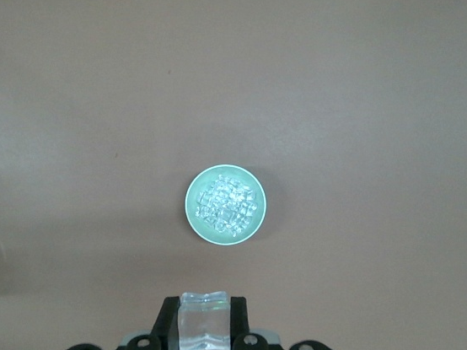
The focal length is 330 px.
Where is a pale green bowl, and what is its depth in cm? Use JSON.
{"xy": [206, 177], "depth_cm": 55.8}
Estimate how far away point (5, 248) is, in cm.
60.9
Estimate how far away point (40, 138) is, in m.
0.589
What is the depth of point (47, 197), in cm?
59.9
